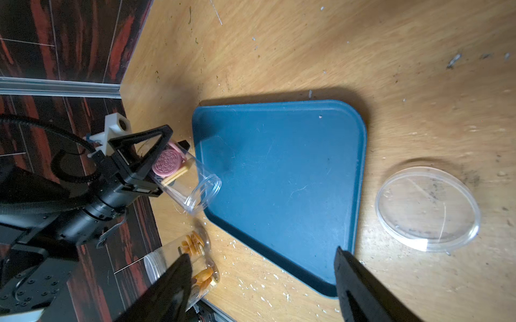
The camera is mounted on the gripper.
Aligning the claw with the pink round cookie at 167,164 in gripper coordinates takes 13.8 cm left and 3.6 cm down.
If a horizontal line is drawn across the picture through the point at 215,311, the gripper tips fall above it.
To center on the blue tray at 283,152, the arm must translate right.
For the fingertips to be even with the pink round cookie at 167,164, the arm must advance 16.8 cm.
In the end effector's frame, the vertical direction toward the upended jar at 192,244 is down.
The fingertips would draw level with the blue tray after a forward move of 15.1 cm.
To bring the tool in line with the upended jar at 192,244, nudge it left.
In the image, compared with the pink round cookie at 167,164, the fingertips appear lower.
